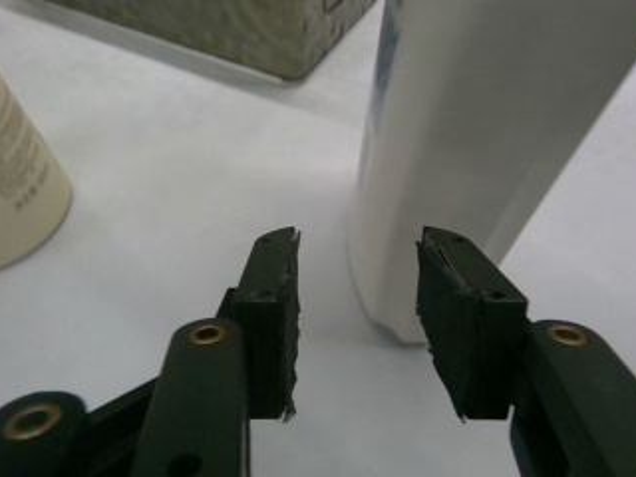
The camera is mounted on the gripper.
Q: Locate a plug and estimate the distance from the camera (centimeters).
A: no plug visible
Q: Point to a white bottle, then give the depth in centimeters.
A: column 495, row 128, 10 cm
